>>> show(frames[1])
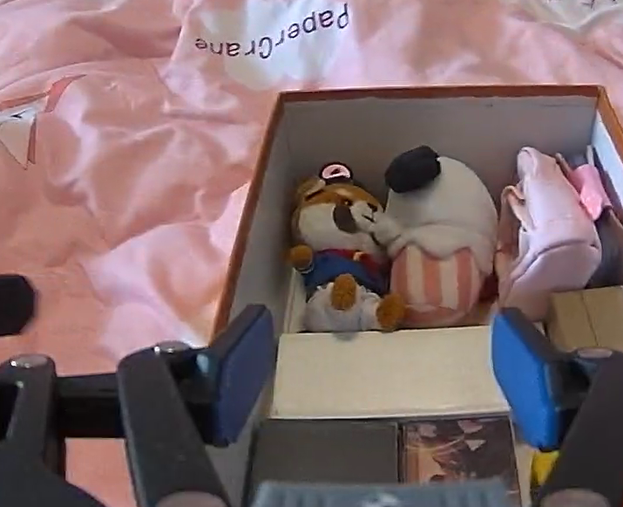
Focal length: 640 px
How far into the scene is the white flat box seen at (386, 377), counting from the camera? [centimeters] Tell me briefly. 35 centimetres or so.
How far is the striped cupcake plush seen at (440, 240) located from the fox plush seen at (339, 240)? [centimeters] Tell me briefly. They're about 6 centimetres apart.
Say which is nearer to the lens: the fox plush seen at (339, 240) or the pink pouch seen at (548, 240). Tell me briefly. the pink pouch
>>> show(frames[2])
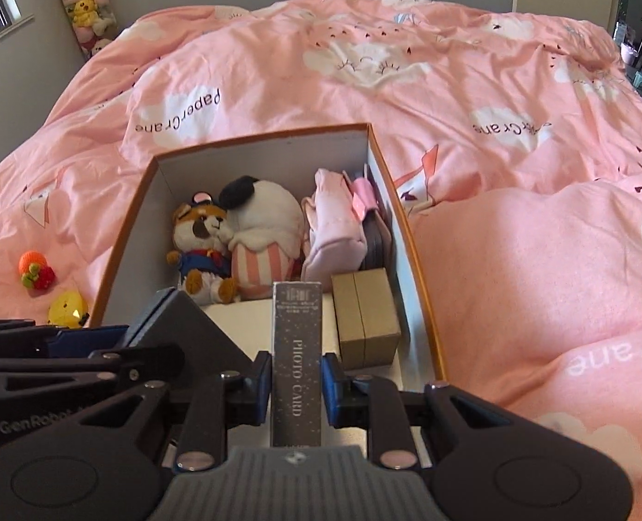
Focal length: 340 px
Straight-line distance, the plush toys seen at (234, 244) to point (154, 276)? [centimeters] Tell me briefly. 8 centimetres or so.
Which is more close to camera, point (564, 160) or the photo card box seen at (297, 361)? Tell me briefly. Going with the photo card box seen at (297, 361).
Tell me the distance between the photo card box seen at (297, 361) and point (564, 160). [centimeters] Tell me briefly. Straight line: 46 centimetres.
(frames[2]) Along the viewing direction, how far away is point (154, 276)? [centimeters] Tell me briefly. Around 29 centimetres.
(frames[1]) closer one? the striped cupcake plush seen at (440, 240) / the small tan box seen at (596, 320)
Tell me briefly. The small tan box, I think.
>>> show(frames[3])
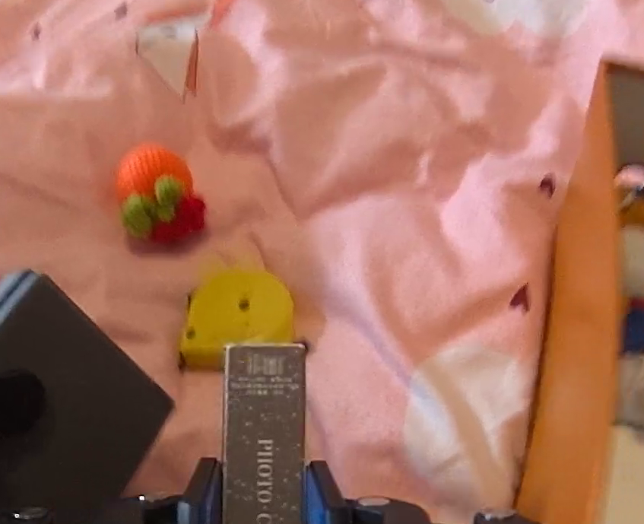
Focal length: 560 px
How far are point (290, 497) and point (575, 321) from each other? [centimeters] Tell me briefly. About 12 centimetres apart.
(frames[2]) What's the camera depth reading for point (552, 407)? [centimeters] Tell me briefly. I'd say 16 centimetres.
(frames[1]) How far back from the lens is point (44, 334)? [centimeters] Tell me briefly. The depth is 43 centimetres.
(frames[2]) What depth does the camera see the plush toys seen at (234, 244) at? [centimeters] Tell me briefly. Close to 30 centimetres.
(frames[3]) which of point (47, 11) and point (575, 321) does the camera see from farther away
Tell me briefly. Point (47, 11) is further.
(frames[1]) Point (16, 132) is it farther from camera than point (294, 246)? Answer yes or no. Yes
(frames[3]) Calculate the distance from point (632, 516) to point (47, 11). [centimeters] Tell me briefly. It comes to 57 centimetres.
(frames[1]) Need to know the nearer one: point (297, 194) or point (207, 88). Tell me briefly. Pretty sure it's point (297, 194).
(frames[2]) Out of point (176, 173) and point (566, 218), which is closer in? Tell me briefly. Should be point (566, 218).
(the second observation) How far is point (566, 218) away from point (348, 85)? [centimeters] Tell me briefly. I get 39 centimetres.
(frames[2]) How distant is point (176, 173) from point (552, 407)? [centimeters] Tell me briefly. ~37 centimetres
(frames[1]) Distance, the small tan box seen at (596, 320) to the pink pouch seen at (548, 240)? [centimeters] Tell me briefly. The distance is about 5 centimetres.
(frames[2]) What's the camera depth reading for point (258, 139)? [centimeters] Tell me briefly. It's roughly 31 centimetres from the lens.
